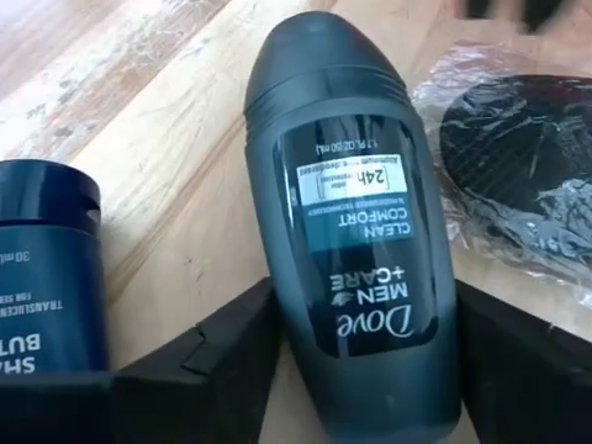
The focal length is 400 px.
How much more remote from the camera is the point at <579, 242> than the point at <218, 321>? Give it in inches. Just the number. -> 1.1
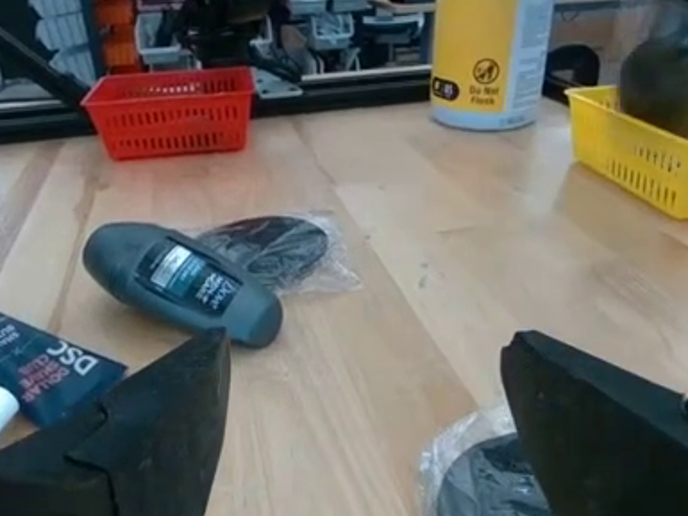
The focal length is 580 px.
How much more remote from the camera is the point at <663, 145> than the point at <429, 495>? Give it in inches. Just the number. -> 6.9
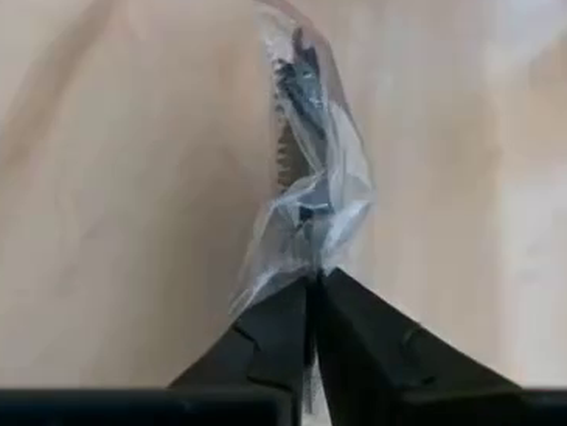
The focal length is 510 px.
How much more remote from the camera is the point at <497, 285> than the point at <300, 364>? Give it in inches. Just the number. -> 6.3
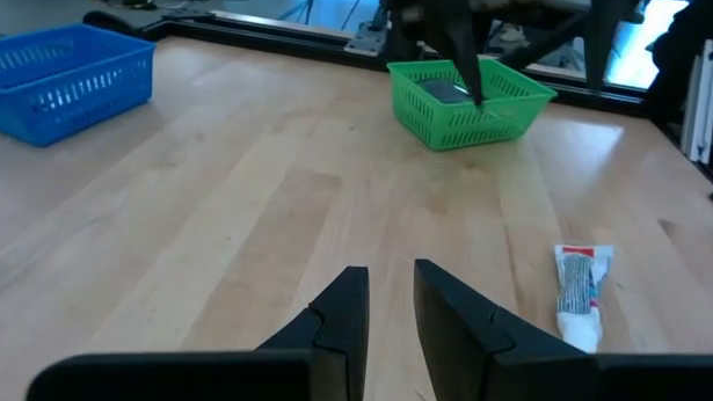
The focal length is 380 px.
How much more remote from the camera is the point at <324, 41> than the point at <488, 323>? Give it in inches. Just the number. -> 20.7
